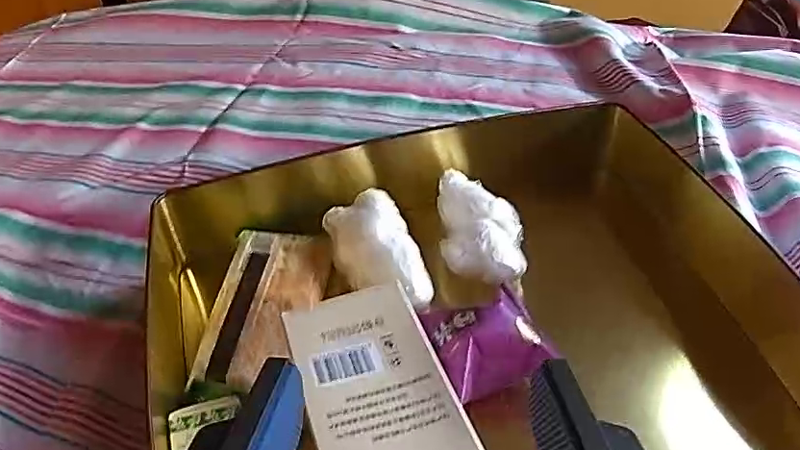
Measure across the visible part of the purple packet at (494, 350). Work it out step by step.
Physical size ≈ 3.7 cm
Endpoints: (473, 307), (511, 385)
Apparent size = √((511 - 473)² + (385 - 307)²) = 87 px
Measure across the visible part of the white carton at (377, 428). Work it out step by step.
Physical size ≈ 4.8 cm
Endpoints: (318, 447), (459, 403)
Apparent size = √((459 - 318)² + (447 - 403)²) = 148 px
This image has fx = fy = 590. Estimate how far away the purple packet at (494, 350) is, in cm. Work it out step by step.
Distance from the camera = focal length × physical size / apparent size = 590 × 3.7 / 87 = 25.1 cm
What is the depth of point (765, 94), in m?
0.46
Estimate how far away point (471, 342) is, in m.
0.24
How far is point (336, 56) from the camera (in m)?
0.49
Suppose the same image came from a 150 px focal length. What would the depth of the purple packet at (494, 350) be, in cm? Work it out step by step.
Distance from the camera = focal length × physical size / apparent size = 150 × 3.7 / 87 = 6.4 cm
